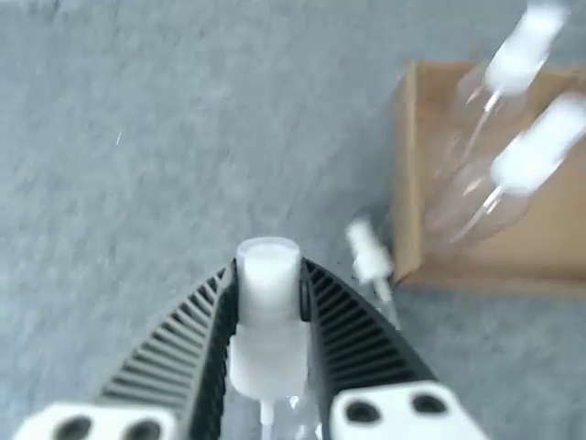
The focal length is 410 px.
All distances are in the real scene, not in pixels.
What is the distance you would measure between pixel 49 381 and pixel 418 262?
0.242 m

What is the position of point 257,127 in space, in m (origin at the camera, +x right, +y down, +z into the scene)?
(-0.027, -0.075, 0.321)

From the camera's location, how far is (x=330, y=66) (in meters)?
0.342

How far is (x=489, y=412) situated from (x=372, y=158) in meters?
0.184

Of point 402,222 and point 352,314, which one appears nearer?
point 352,314

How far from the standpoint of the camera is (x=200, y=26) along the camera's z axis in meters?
0.362

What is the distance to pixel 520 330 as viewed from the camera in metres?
0.264

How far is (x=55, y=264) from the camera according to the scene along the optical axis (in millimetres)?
286

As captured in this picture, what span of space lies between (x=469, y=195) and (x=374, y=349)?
0.175 m

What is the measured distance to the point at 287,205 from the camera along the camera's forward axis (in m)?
0.297

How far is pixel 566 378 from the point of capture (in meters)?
0.255

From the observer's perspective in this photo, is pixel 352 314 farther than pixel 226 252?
No

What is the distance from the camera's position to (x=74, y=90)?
340 millimetres

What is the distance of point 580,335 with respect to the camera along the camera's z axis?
26.2 centimetres

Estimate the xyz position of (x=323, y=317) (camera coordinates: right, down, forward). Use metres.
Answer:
(0.008, 0.024, 0.108)

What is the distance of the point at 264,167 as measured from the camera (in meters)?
0.308

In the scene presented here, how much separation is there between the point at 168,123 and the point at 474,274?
0.831 ft

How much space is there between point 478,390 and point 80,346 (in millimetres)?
253

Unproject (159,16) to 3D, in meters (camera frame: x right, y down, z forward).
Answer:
(-0.118, -0.184, 0.369)

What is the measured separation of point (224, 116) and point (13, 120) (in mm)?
167

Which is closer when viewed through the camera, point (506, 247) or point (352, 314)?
point (352, 314)
